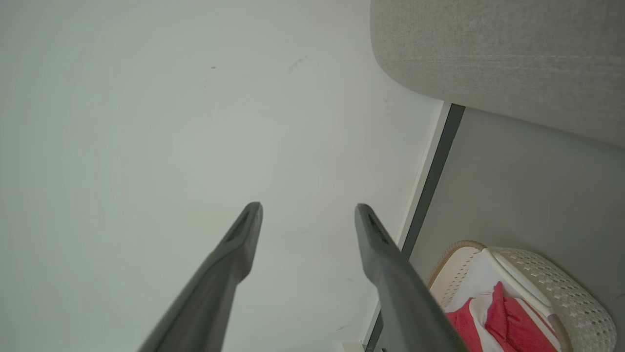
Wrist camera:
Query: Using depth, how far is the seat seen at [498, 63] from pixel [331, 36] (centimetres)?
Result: 39.5 cm
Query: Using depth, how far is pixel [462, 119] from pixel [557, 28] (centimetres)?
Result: 55.0 cm
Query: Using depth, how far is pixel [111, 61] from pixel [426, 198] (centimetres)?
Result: 81.9 cm
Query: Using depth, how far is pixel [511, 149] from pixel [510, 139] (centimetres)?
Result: 2.1 cm
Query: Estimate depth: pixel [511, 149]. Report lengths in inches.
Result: 18.7 in
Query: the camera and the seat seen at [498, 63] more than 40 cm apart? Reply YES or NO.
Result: NO
